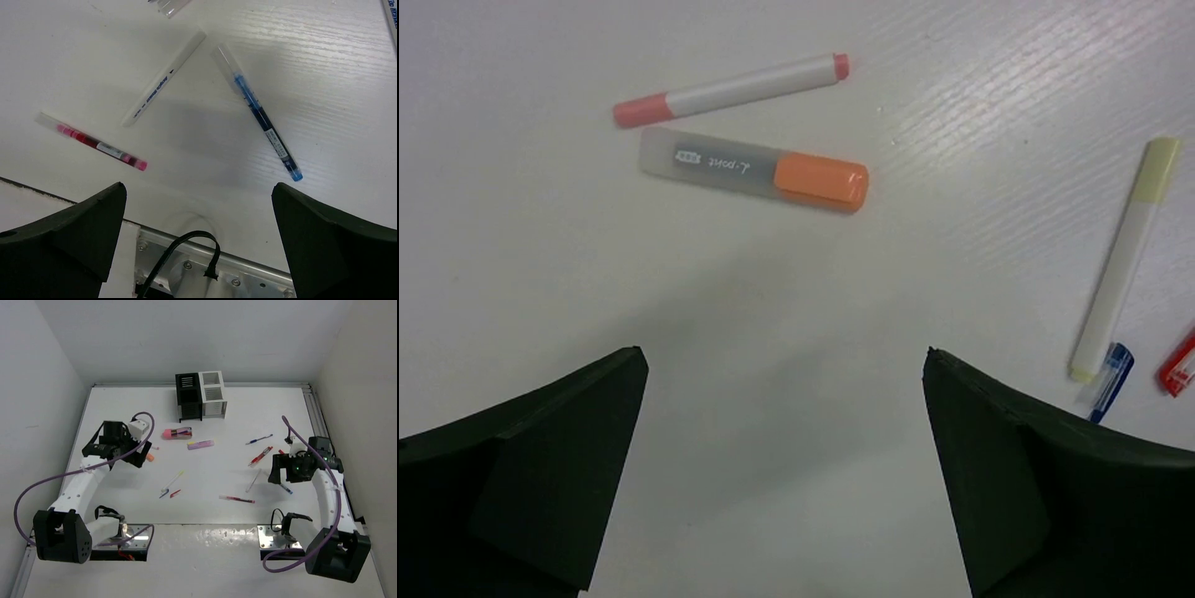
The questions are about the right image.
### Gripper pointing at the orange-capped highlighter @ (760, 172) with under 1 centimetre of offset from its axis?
nope

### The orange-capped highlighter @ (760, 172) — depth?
The depth is 24.8 centimetres.

